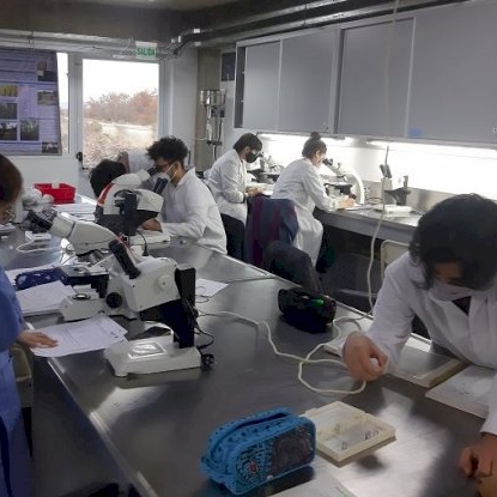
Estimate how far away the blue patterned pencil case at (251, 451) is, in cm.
116.6
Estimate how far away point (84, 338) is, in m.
1.947
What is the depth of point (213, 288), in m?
2.529
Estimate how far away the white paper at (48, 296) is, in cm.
226.6
